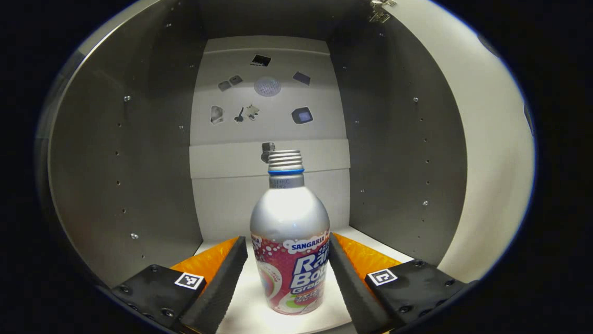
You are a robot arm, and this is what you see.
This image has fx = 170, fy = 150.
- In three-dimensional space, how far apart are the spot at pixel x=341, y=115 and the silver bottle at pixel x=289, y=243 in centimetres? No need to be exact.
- 37 centimeters
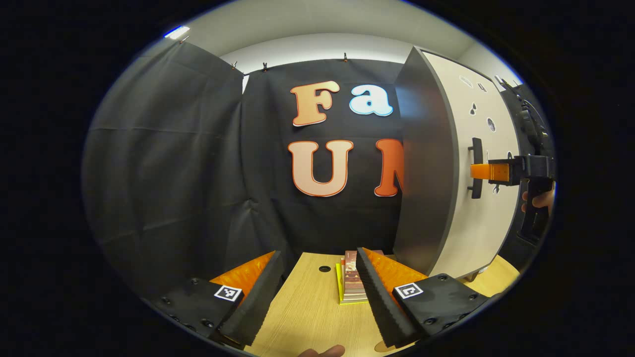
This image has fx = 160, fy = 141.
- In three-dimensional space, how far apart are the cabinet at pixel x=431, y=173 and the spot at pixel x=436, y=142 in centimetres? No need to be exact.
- 10 centimeters
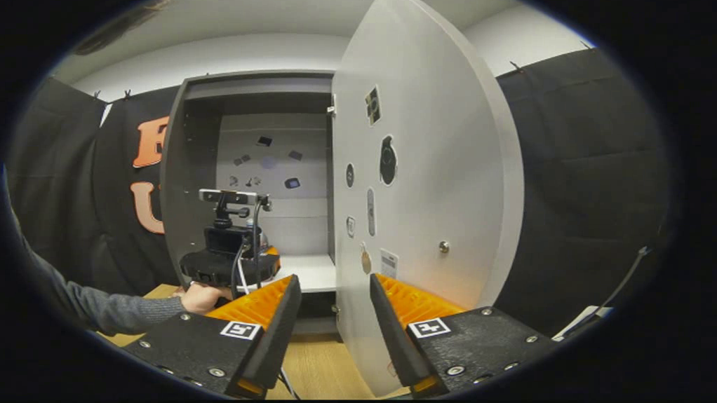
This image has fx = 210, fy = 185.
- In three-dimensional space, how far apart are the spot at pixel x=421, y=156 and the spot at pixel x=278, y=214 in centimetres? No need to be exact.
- 63 centimeters
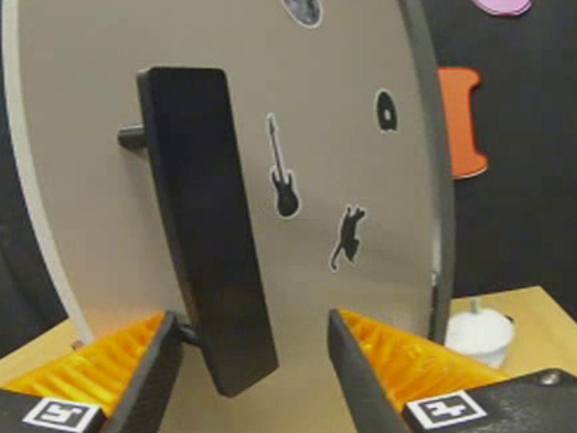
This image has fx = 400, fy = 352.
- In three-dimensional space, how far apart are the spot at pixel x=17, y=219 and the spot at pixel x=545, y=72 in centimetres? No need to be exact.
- 152 centimeters
